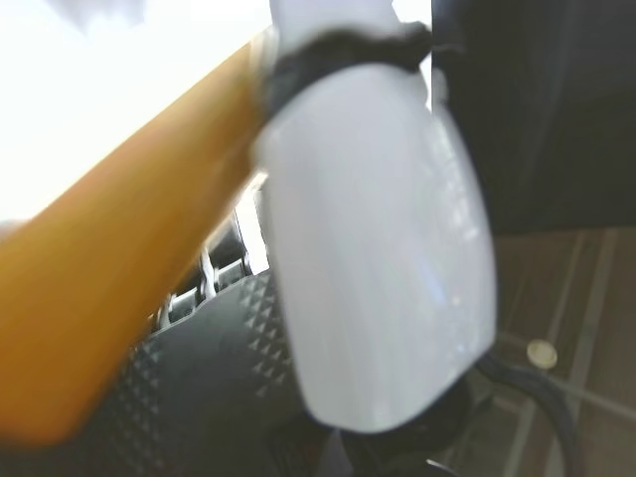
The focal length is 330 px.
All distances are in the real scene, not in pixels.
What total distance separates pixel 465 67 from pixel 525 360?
6.363 feet

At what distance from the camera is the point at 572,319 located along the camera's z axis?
1.968 metres

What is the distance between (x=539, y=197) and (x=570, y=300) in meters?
1.534

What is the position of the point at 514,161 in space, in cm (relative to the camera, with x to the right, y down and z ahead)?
(46.3, -26.9, 81.7)

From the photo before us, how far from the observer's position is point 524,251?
240.2 cm

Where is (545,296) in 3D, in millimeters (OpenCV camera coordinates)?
(1430, 191, 2158)

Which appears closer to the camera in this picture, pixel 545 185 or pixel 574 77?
pixel 574 77

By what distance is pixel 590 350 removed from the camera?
5.963 feet

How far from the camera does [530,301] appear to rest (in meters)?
2.194

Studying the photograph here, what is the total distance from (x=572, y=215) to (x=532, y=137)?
298mm

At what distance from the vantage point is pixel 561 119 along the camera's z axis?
707mm

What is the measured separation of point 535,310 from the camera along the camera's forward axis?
2.151 meters

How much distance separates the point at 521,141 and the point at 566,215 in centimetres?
30.0

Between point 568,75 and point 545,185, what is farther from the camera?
point 545,185

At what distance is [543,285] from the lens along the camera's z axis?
2.202 m

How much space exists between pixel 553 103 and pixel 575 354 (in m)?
1.739

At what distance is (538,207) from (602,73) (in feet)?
1.222

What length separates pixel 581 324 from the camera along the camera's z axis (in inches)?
75.45

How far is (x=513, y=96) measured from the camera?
688 mm

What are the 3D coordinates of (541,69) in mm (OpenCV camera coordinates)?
(424, -400, 643)
